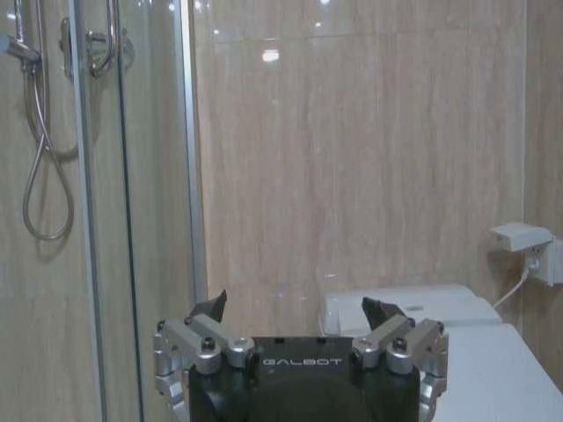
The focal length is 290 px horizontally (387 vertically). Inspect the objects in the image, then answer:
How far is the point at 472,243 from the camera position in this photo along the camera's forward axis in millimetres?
944

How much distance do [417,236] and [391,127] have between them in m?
0.285

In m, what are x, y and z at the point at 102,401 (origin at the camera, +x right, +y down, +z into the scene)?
(-0.346, 0.269, 0.537)

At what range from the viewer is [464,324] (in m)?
0.662

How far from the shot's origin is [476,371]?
58.5 cm

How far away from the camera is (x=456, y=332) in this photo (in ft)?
2.144

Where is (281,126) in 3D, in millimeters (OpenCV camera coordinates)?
(-8, -215, 932)

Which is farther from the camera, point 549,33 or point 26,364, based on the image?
point 26,364

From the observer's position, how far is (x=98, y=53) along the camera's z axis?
1.802ft

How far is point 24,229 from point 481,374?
140.1cm

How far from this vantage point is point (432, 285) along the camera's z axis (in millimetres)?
940

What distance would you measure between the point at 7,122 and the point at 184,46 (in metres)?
0.662

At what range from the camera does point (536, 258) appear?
0.866 m

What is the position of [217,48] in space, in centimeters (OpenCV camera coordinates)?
(-21.6, -40.0, 91.9)

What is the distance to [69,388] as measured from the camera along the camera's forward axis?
98.9cm

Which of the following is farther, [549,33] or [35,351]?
[35,351]

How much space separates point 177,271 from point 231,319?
0.223 metres

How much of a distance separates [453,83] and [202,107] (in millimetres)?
816

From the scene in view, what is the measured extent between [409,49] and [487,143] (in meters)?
0.348

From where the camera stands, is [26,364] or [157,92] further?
[26,364]

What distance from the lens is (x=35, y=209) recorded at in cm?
98.6
